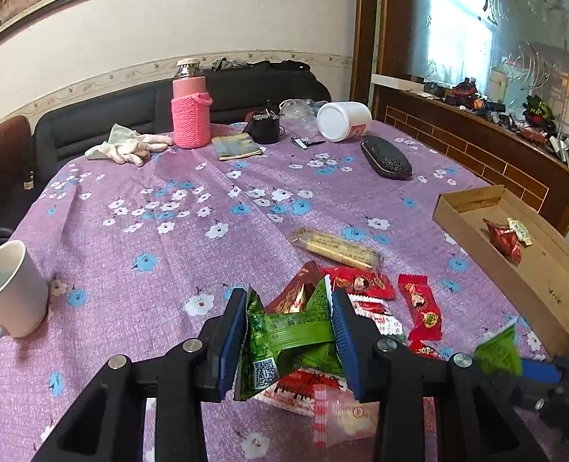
foreground pick, the crumpled green snack packet located at (287, 336) vs the cloth located at (127, 148)	The crumpled green snack packet
distance from camera to the wafer bar located at (336, 247)	0.25 m
the tipped white jar located at (344, 120)/the black case located at (386, 158) closer to camera	The black case
greater camera distance (the spot at (107, 121), the pink bottle located at (190, 112))	The spot at (107, 121)
the spot at (230, 226) distance to camera	0.29 m
straight-line distance the tipped white jar located at (344, 120) to the pink bottle located at (190, 112)	0.31 m
